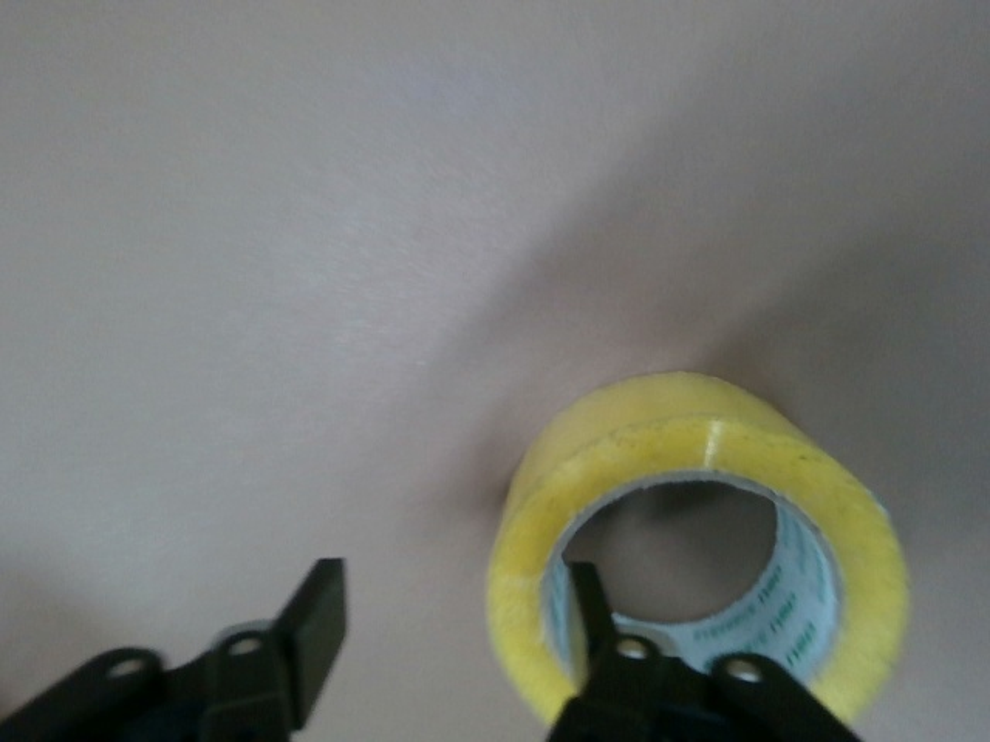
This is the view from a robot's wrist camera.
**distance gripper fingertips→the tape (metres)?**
Around 0.105 metres

